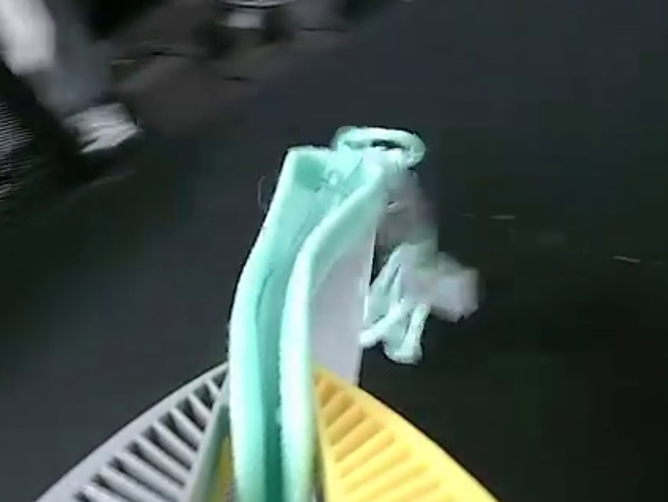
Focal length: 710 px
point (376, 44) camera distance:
33.8 cm
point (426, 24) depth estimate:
33.7 cm
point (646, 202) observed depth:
28.7 cm
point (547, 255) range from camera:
28.7 cm
